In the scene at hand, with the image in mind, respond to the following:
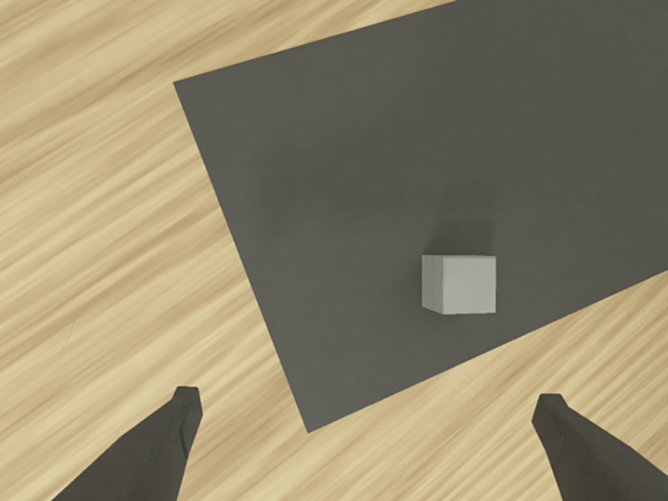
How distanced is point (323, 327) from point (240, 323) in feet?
0.149

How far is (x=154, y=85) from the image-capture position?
22.3 cm

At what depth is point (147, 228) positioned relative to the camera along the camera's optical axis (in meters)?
0.224

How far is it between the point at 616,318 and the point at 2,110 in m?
0.369

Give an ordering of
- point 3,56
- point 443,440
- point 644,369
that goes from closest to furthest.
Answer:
point 3,56 → point 443,440 → point 644,369

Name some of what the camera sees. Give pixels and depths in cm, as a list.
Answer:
- cube [458, 284]: 22.4 cm

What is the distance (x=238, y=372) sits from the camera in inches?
9.21

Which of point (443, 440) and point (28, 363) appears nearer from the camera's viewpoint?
point (28, 363)

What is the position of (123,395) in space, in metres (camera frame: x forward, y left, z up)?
(0.223, 0.109, -0.075)

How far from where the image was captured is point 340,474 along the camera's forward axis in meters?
0.246

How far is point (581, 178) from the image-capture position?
0.271m

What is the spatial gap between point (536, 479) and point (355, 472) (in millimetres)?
118

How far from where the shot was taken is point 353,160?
24.3cm

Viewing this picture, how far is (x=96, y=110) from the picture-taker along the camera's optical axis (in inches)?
8.59

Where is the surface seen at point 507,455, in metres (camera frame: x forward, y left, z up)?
(0.265, -0.107, -0.126)

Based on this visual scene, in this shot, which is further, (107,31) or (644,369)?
(644,369)

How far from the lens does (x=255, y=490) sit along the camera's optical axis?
237mm

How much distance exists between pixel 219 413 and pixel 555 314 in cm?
20.9
